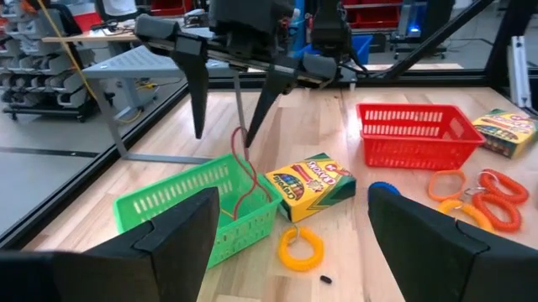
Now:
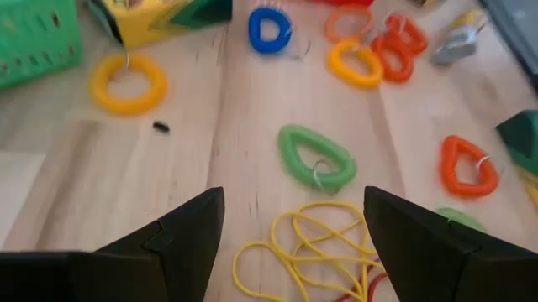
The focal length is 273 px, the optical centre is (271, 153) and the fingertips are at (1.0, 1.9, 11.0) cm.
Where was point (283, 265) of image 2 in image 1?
out of view
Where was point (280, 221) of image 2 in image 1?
out of view
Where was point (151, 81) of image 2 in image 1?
[314, 246]
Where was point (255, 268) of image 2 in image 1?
out of view
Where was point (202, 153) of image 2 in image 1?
[357, 299]
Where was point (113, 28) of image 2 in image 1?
[288, 212]
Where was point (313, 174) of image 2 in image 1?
out of view
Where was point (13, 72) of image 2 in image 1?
[240, 246]
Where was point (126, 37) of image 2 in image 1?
[294, 216]
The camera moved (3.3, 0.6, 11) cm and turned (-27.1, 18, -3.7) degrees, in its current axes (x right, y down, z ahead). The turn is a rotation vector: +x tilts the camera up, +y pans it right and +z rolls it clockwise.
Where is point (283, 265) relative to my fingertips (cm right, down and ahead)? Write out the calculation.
Match in image 1: out of view, so can't triangulate
Estimated depth ≈ 15.3 cm
Right of the camera = (x - centre x) × depth / focal length = (283 - 271) × 15.3 / 273 = 0.7 cm
Down from the camera = (y - centre y) × depth / focal length = (265 - 153) × 15.3 / 273 = 6.3 cm
Offset = (right, down, depth) - fingertips = (0.7, 6.3, 15.3) - (1.0, 1.9, 11.0) = (-0.3, 4.4, 4.3) cm
Between the fingers? no
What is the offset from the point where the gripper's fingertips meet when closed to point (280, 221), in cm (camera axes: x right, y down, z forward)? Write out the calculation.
Match in image 1: out of view, so can't triangulate
Estimated depth ≈ 16.5 cm
Right of the camera = (x - centre x) × depth / focal length = (280 - 271) × 16.5 / 273 = 0.5 cm
Down from the camera = (y - centre y) × depth / focal length = (221 - 153) × 16.5 / 273 = 4.1 cm
Offset = (right, down, depth) - fingertips = (0.5, 4.1, 16.5) - (1.0, 1.9, 11.0) = (-0.5, 2.2, 5.5) cm
Between the fingers? no
